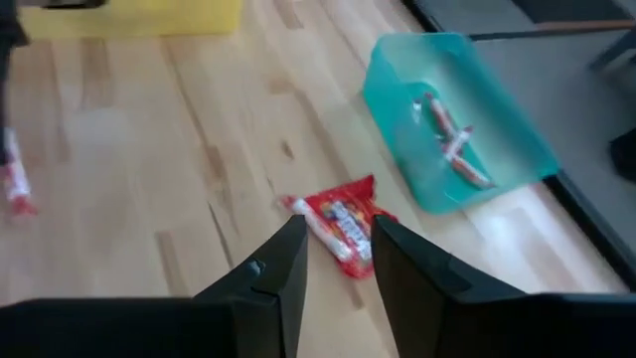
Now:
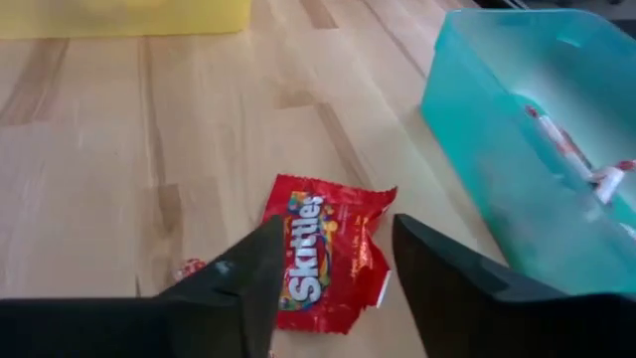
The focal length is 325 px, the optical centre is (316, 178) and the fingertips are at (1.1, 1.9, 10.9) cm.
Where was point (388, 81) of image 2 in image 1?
[339, 71]
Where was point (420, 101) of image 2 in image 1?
[361, 89]
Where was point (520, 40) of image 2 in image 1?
[423, 50]
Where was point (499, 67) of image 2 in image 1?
[411, 68]
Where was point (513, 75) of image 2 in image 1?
[420, 70]
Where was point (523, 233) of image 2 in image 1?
[414, 168]
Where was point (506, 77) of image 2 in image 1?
[415, 72]
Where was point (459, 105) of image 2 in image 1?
[385, 96]
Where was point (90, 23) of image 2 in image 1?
[122, 26]
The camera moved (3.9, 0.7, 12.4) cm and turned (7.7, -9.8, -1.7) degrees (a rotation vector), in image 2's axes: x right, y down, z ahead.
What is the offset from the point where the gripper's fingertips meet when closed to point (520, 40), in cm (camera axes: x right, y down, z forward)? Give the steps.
Match in image 1: (423, 50)
Lens distortion: small
With the camera's turn undone = (423, 50) rotated by (-7.7, 9.8, 1.7) degrees = (486, 95)
Disparity in y = 95 - 40 = 55 px
Pixels from centre = 95 - 178 = -83 px
Depth = (focal length · move down - pixels from centre · move ahead) / disparity = (325 · 0.7 - (-83) · 12.4) / 55 = (227.5 - (-1029.2)) / 55 = 1256.7 / 55 = 22.8 cm
Right of the camera = (x - centre x) · depth / focal length = (520 - 316) · 22.8 / 325 = 14.3 cm
Down from the camera = (y - centre y) · depth / focal length = (40 - 178) · 22.8 / 325 = -9.7 cm
From the fingertips = (right, down, depth) - fingertips = (14.3, -9.7, 22.8) - (1.1, 1.9, 10.9) = (13.2, -11.6, 11.9) cm
Is that point where the fingertips would close? no
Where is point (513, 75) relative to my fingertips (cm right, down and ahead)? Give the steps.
Match in image 1: (420, 70)
Lens distortion: small
With the camera's turn undone = (420, 70) rotated by (-7.7, 9.8, 1.7) degrees = (483, 115)
Disparity in y = 115 - 75 = 40 px
Pixels from centre = 115 - 178 = -63 px
Depth = (focal length · move down - pixels from centre · move ahead) / disparity = (325 · 0.7 - (-63) · 12.4) / 40 = (227.5 - (-781.2)) / 40 = 1008.7 / 40 = 25.2 cm
Right of the camera ≈ 15.4 cm
Down from the camera ≈ -8.1 cm
From the fingertips = (right, down, depth) - fingertips = (15.4, -8.1, 25.2) - (1.1, 1.9, 10.9) = (14.3, -10.0, 14.3) cm
Is that point where the fingertips would close? no
